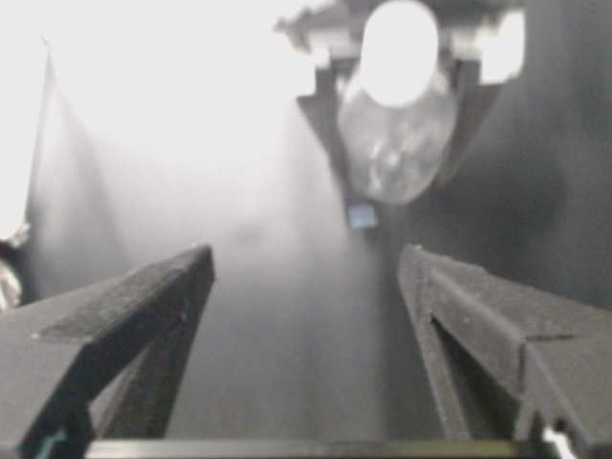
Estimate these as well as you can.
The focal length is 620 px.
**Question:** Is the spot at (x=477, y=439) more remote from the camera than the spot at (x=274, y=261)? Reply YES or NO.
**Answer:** NO.

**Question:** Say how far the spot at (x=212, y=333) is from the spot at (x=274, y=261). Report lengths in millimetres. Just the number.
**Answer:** 68

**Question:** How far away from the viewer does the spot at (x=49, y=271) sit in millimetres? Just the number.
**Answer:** 482

